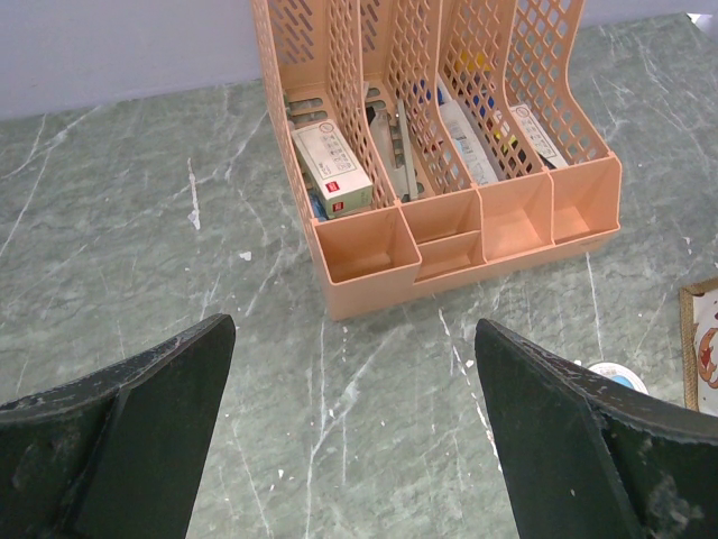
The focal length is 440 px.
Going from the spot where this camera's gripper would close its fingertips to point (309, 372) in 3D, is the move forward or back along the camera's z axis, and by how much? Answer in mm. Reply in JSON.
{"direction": "forward", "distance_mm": 275}

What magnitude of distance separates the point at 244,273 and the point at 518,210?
0.309m

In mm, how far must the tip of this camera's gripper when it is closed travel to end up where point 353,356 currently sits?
291

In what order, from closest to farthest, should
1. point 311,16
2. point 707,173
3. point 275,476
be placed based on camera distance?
point 275,476, point 311,16, point 707,173

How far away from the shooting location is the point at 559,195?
48.9 cm

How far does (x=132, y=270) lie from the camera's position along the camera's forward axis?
46.1 cm

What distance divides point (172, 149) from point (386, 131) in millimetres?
262

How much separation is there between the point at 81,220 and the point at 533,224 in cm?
50.1

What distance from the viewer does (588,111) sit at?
0.606 m

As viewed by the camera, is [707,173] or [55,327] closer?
[55,327]

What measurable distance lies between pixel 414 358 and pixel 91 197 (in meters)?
0.406

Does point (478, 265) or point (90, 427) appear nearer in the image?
point (90, 427)

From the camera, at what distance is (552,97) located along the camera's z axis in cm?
51.3

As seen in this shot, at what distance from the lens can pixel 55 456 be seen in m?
0.062

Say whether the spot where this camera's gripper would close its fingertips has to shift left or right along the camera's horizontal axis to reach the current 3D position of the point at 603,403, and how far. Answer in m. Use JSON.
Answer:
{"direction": "right", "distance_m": 0.043}

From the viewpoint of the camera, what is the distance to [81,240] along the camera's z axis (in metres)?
0.474

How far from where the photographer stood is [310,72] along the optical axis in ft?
1.828

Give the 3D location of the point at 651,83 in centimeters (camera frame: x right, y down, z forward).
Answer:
(43.3, -27.8, 64.0)

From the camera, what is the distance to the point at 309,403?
411mm

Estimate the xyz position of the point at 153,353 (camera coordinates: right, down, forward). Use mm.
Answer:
(-50, 20, 106)

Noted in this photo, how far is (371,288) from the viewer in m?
0.399

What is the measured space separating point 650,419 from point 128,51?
2.056ft

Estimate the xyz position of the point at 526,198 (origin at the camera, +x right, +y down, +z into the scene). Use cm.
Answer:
(18.1, -7.9, 46.8)

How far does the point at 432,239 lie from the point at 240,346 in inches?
8.91

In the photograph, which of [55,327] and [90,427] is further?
[55,327]

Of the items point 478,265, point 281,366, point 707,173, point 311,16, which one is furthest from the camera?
point 707,173

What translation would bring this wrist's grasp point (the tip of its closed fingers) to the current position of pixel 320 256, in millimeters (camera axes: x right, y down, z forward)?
(-34, -33, 239)
